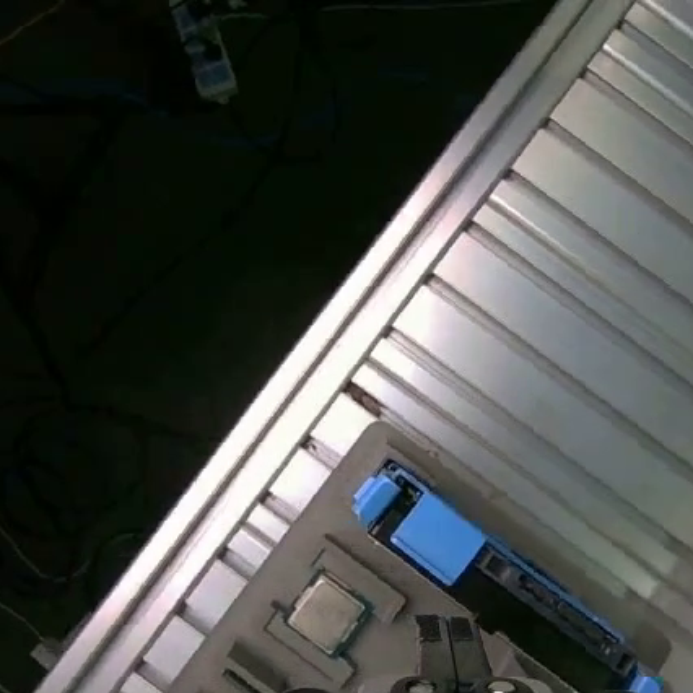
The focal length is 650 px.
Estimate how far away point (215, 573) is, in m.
0.369
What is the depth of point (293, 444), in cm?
37.3
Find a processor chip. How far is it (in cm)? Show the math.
Location: (326, 617)
Endpoints: (308, 640), (346, 589)
Size in the image = √((346 - 308)² + (640 - 589)²) = 64 px
Actual size ≈ 3.5 cm
Depth = focal length × actual size / size in the image = 650 × 3.5 / 64 = 35.5 cm
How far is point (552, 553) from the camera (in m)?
0.374
